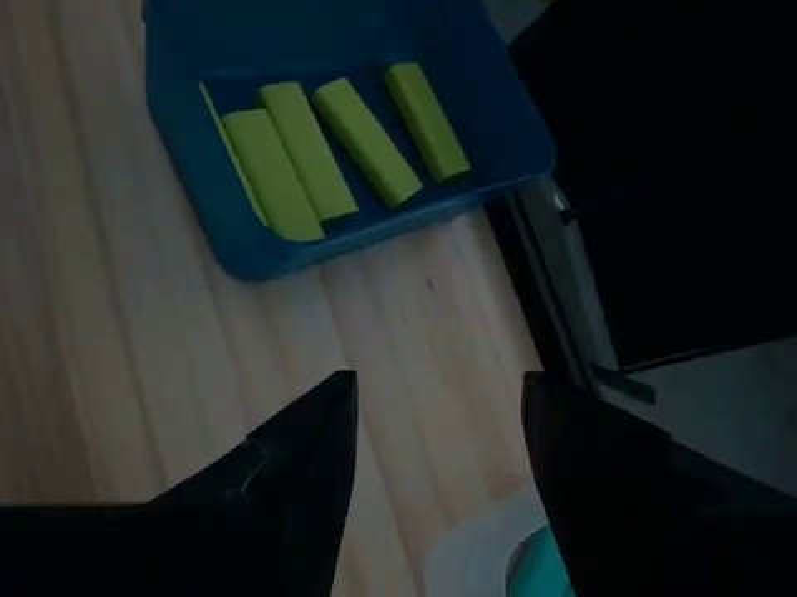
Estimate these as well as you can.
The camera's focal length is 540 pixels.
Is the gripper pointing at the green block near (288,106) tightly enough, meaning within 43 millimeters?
no

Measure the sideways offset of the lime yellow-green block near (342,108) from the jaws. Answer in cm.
left 3.6 centimeters

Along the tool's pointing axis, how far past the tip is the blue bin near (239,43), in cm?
about 18.3 centimeters

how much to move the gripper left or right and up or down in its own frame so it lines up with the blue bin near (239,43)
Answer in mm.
left 81 millimeters and up 81 millimeters

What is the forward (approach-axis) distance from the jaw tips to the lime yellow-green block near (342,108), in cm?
about 21.4 centimeters

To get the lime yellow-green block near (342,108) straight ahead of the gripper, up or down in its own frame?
up

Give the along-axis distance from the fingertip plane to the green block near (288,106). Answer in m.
about 0.194 meters

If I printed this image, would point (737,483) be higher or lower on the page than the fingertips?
lower

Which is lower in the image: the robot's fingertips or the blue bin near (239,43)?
the robot's fingertips

